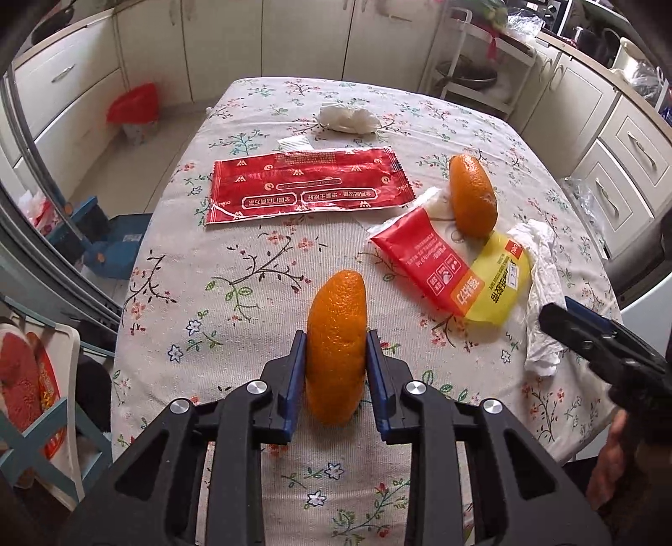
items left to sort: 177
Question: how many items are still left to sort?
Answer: 177 items

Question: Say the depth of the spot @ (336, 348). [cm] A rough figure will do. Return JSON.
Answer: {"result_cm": 10}

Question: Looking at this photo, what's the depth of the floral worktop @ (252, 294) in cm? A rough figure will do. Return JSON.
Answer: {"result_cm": 14}

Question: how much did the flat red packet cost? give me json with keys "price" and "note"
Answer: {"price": null, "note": "can't tell the price from the photo"}

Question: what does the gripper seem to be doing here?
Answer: it seems to be picking up or putting down an orange, oblong item on the table.

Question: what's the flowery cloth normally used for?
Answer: it's used to cover and protect a table and make it look nice.

